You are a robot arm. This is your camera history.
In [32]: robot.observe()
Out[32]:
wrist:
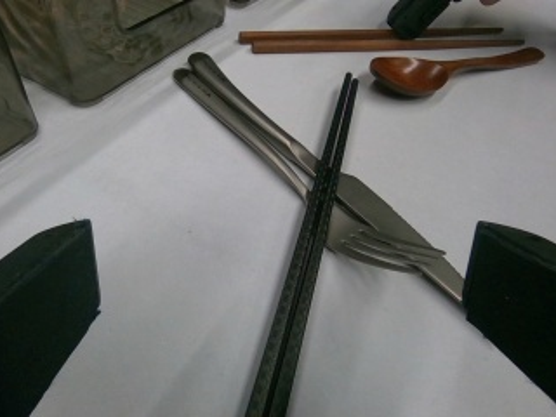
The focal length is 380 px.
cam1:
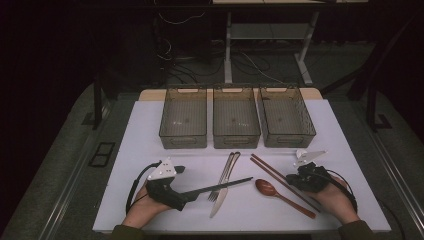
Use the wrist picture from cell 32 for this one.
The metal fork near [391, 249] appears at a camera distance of 17.4 centimetres.
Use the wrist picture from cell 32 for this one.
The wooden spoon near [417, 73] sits 26.0 centimetres from the camera.
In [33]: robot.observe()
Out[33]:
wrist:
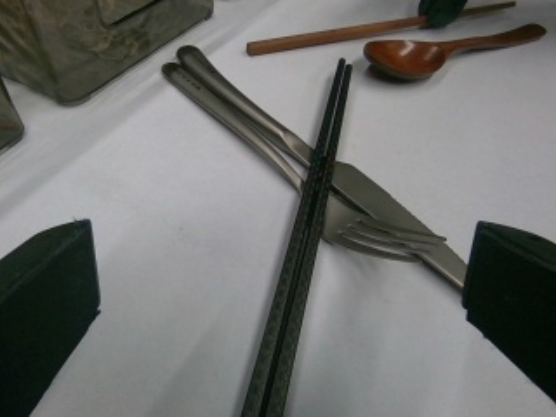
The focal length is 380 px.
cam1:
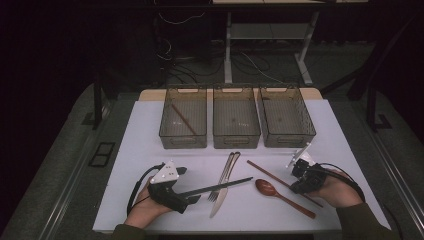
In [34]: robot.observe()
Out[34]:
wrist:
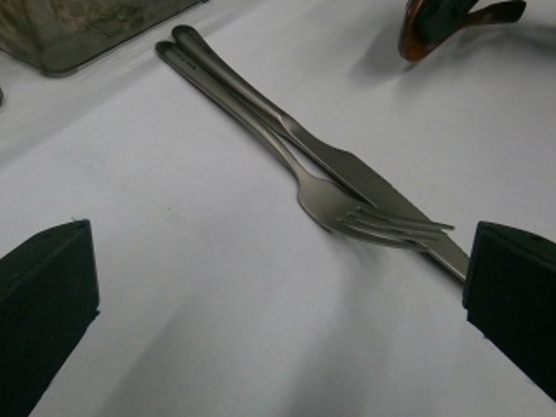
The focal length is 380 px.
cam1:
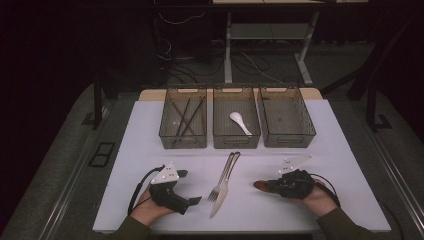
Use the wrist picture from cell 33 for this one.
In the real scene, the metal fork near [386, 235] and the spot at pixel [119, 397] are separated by 12.1 centimetres, point to point.
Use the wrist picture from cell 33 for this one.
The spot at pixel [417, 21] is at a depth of 30.7 centimetres.
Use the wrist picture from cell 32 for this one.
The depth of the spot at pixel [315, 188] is 18.9 centimetres.
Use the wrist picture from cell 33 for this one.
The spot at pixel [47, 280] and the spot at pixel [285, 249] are 10.9 centimetres apart.
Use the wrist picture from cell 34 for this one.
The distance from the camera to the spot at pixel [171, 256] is 13.7 centimetres.
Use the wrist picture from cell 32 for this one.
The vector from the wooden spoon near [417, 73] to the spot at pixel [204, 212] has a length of 17.9 centimetres.
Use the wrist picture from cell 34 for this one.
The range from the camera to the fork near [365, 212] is 16.2 centimetres.
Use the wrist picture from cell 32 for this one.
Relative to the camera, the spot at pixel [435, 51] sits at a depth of 32.1 centimetres.
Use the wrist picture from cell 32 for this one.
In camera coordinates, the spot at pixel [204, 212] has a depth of 17.6 centimetres.
